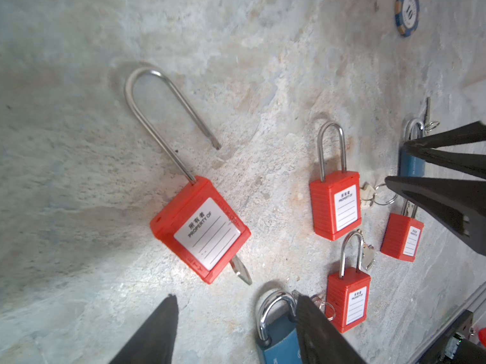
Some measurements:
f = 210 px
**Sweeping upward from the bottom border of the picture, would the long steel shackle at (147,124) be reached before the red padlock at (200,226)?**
No.

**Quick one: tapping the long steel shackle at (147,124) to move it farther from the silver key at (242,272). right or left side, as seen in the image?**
Right.

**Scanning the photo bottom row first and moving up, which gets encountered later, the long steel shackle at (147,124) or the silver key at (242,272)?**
The long steel shackle.

